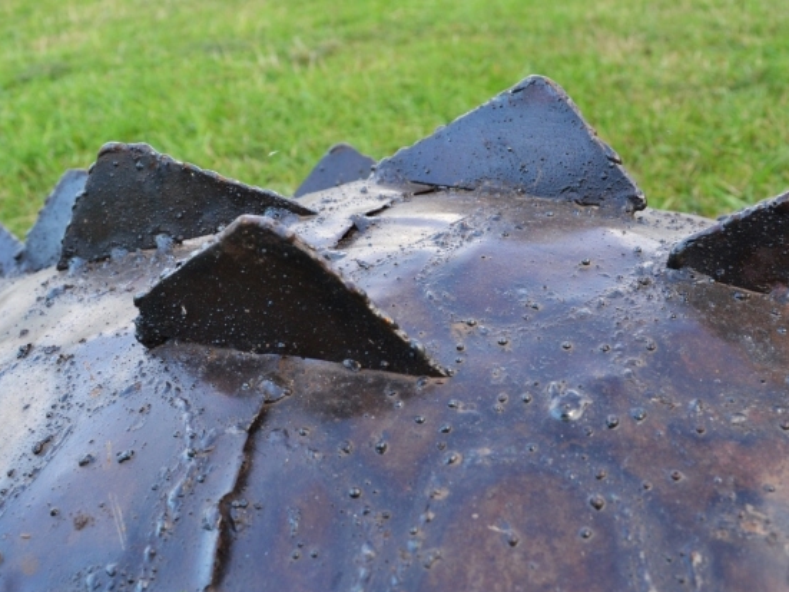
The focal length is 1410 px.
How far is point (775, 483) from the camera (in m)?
0.403
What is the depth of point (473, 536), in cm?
40.0
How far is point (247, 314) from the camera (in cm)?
44.8
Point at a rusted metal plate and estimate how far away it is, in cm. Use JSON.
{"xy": [272, 287], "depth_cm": 43.8}
